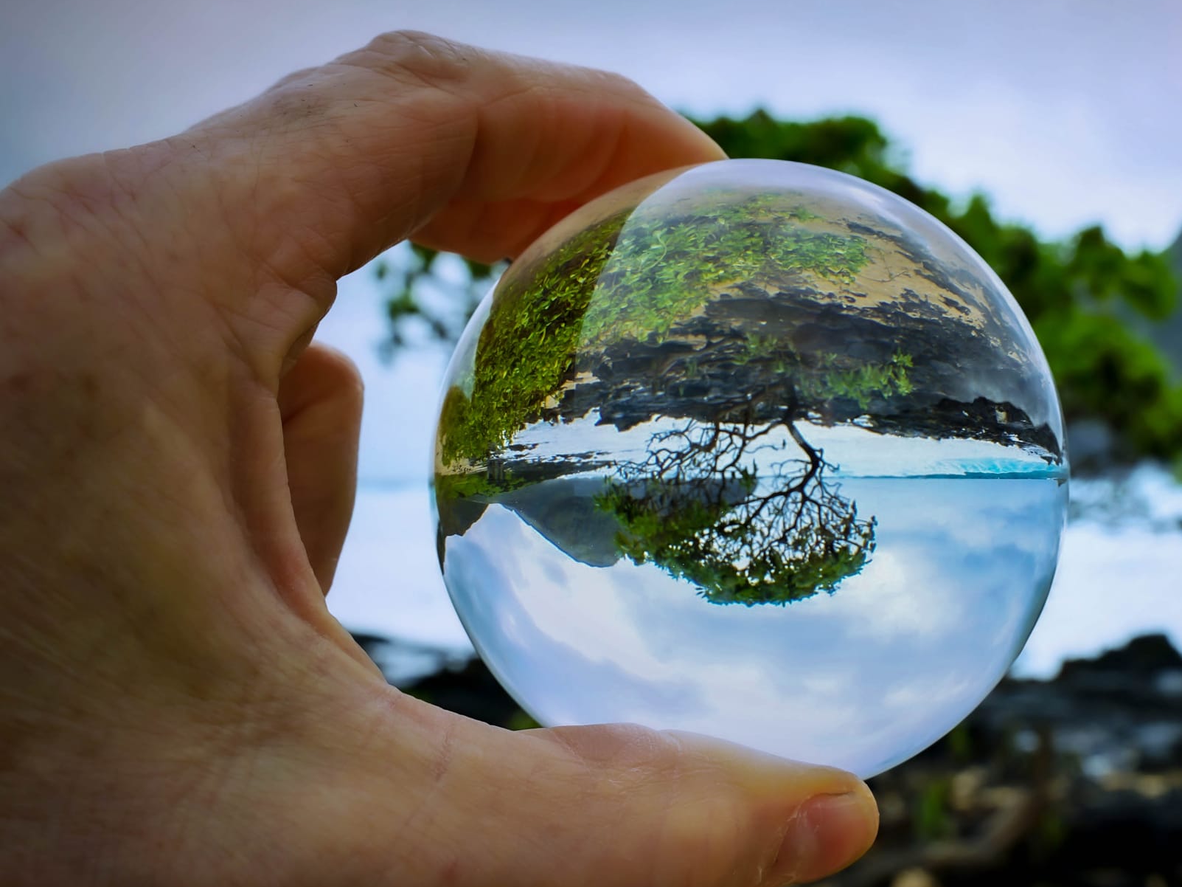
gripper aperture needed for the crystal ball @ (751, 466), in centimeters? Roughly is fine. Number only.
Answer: 8
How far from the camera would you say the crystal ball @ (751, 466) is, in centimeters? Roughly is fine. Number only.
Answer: 15
